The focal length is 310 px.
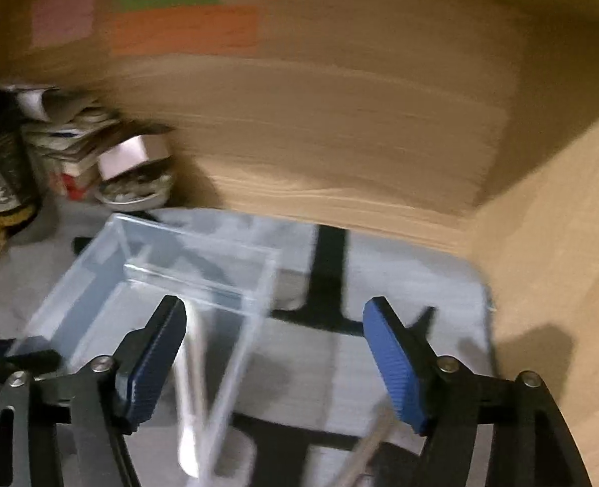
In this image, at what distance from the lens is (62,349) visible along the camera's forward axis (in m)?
0.204

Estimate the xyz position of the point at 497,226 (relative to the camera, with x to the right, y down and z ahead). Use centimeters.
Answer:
(24.0, -1.7, 32.0)

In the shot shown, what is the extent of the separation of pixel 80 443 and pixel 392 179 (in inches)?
15.63

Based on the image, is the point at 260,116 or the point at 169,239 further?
the point at 260,116

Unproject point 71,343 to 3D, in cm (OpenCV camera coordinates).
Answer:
(-20.4, 9.6, 21.5)

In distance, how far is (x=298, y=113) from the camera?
0.343 metres

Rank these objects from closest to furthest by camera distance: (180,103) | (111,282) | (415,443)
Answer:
(415,443) < (111,282) < (180,103)

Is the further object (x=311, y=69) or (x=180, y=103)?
(x=180, y=103)

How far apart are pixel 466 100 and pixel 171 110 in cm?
37.0

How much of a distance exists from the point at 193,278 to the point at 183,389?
124mm

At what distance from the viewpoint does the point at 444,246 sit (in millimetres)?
430

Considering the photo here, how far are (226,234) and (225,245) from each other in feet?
0.387

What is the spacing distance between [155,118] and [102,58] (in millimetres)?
125

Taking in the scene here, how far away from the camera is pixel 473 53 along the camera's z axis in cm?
26.0

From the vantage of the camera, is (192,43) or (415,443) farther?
(192,43)

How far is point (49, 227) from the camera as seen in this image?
0.301 m

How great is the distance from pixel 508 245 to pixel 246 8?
392mm

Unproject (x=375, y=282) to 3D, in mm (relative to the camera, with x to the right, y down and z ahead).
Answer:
(85, 44, 338)

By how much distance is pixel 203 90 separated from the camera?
1.094ft

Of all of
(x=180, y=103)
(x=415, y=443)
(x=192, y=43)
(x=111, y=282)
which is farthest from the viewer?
(x=180, y=103)

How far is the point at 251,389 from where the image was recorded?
0.233 m

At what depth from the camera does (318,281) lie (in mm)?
331

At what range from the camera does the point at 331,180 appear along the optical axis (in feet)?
1.295
